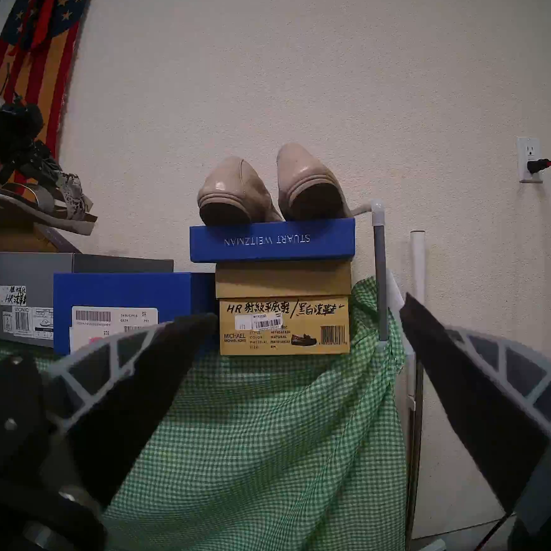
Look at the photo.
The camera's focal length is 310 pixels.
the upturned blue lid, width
0.037m.
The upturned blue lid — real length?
0.167m.
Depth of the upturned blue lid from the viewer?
0.296m.
